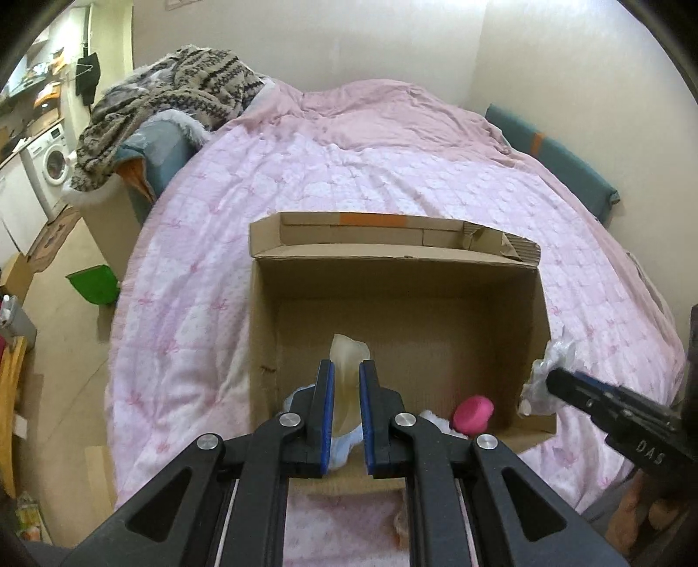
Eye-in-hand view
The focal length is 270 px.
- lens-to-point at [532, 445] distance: 7 in
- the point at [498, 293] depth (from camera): 12 in
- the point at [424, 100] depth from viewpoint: 42 in
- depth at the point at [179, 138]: 16 in
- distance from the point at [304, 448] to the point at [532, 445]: 9 in
